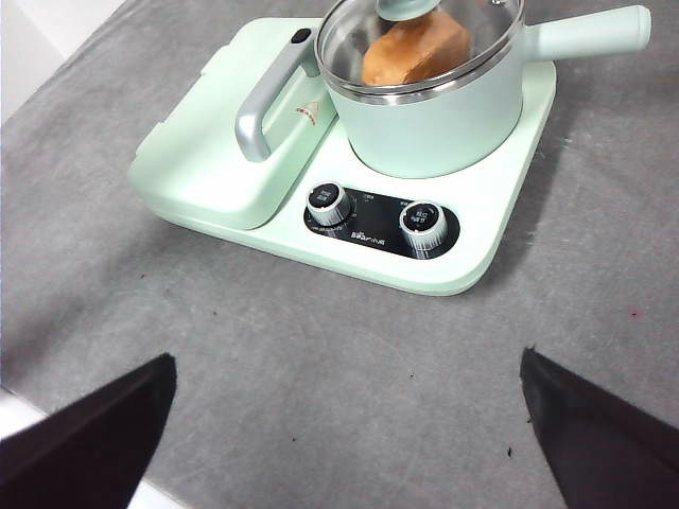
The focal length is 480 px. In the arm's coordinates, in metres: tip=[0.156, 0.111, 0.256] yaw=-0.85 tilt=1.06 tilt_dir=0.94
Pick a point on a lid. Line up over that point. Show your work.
Lid: pixel (352, 25)
Going straight down, the gripper lands: below the image
Offset right in the image ~ -0.029 m
Offset up in the image ~ 0.331 m
Image right, in the arm's axes = (cos(yaw), sin(yaw)) = (cos(-0.85), sin(-0.85)) = (0.660, -0.751)
Image up, in the arm's axes = (-sin(yaw), cos(yaw)) = (0.751, 0.660)
Move = offset right * image right + offset up * image up = -0.029 * (0.660, -0.751) + 0.331 * (0.751, 0.660) = (0.229, 0.240) m
Goal = tip + move = (0.156, 0.111) + (0.229, 0.240) = (0.385, 0.351) m
Length of the move = sqrt(0.229**2 + 0.240**2) = 0.332 m
Lined up to begin with (within 0.02 m)? 0.332 >= 0.02, so no
